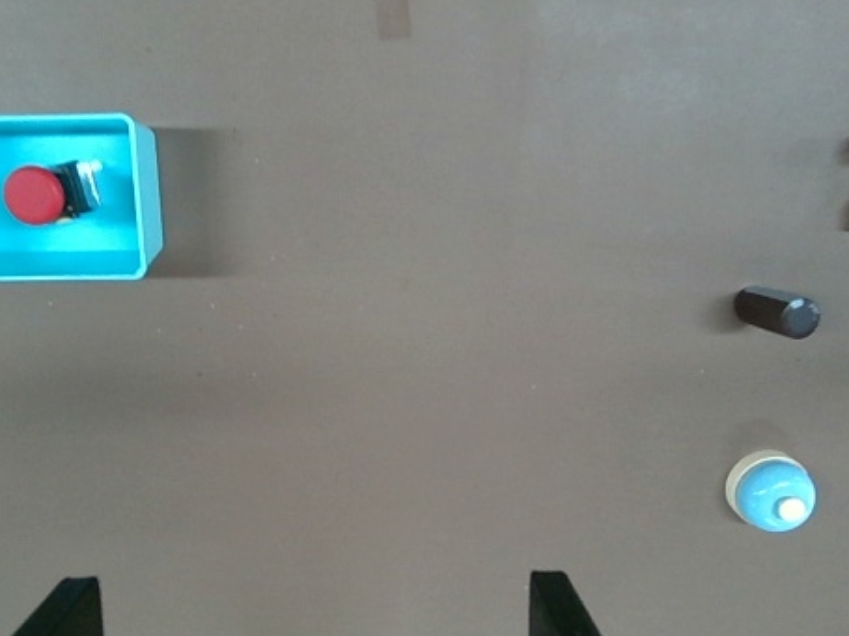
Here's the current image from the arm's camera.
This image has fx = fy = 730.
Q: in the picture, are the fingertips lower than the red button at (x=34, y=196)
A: yes
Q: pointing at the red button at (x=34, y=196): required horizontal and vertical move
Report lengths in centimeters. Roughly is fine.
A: left: 20 cm and up: 11 cm
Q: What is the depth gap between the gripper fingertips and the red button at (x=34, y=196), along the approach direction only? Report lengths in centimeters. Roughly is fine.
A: approximately 31 cm
